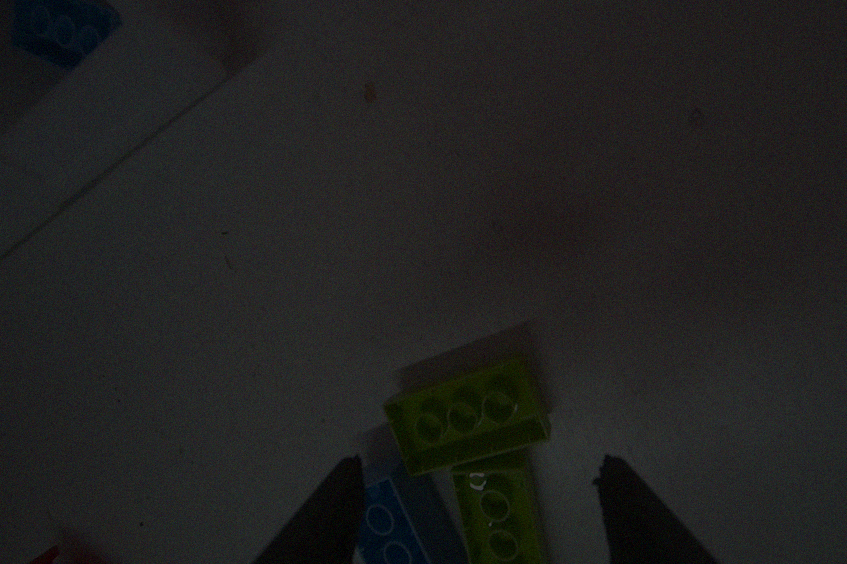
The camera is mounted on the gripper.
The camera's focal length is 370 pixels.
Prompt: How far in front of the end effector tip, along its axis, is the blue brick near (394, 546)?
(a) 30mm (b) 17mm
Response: (a) 30mm

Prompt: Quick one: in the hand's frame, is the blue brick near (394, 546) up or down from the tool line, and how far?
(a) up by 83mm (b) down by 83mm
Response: (b) down by 83mm

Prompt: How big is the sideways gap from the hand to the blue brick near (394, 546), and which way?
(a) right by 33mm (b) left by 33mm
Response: (b) left by 33mm

